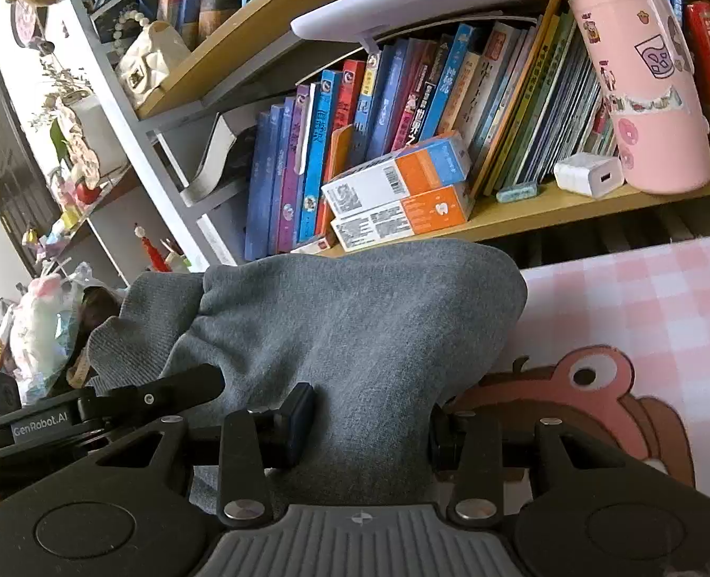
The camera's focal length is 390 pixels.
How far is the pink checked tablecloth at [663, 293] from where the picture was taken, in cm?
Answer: 20.3cm
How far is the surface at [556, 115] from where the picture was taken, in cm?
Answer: 30.3cm
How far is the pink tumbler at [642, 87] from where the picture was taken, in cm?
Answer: 19.3cm
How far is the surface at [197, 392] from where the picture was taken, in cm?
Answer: 15.3cm
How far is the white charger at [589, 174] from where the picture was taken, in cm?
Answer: 26.3cm
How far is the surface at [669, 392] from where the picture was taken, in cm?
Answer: 14.8cm
